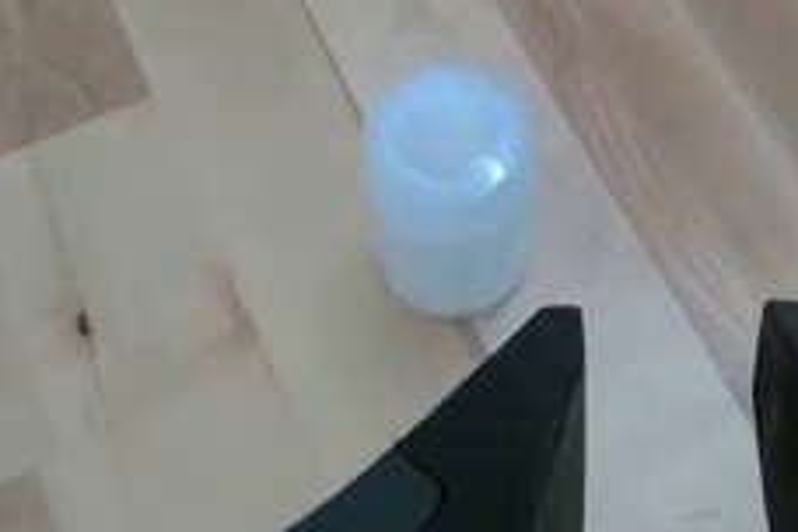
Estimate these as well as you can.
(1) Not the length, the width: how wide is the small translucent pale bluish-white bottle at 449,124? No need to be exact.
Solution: About 3 centimetres.
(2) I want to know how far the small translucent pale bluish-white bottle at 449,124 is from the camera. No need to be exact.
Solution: About 21 centimetres.
